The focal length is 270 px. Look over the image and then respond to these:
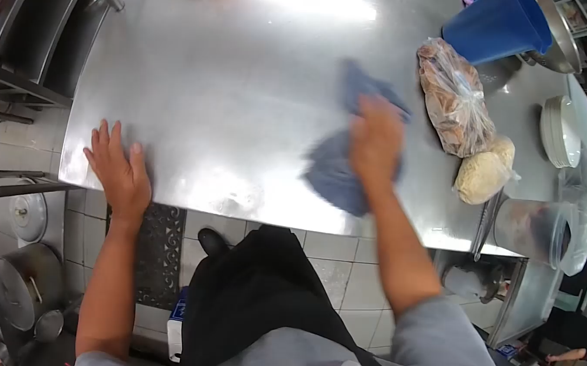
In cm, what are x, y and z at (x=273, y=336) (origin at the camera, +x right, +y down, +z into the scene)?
(-2.3, 18.4, 28.1)

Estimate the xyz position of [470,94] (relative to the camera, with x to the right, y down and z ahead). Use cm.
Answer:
(37.6, -19.2, 45.3)

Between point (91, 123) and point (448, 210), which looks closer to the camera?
point (91, 123)

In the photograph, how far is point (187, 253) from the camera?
124.1 cm

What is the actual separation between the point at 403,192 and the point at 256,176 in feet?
0.968

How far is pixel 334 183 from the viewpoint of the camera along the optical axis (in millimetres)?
460

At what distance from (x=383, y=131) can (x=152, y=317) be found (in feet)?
5.308

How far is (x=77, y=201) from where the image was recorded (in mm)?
1020

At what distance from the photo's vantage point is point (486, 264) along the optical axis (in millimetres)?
1199

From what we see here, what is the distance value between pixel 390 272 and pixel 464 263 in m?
1.227

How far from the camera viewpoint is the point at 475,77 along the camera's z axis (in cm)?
47.3

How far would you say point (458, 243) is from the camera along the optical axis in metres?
0.543

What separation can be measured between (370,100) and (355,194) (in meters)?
0.177

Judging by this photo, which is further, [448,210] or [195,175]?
[448,210]

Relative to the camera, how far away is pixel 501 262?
122.5 cm

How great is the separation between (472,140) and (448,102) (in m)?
0.100

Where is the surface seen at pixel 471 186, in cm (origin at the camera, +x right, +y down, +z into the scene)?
(39.8, 0.4, 50.0)

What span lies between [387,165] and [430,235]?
21.6 cm

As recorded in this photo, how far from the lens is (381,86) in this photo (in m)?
0.480

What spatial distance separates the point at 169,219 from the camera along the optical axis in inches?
47.61

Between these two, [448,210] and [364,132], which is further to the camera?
[448,210]
